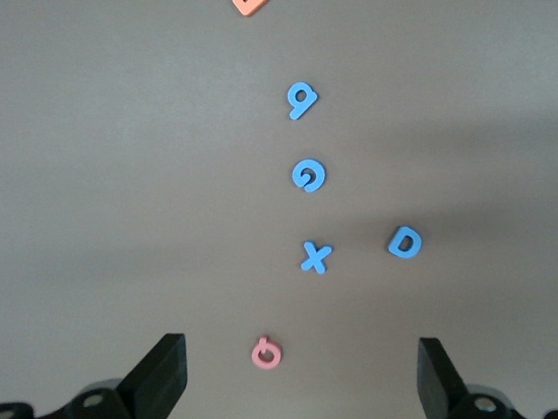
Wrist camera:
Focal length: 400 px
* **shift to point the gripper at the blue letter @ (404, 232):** Right: 89 mm; up: 14 mm
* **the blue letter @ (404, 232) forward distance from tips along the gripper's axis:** 245 mm
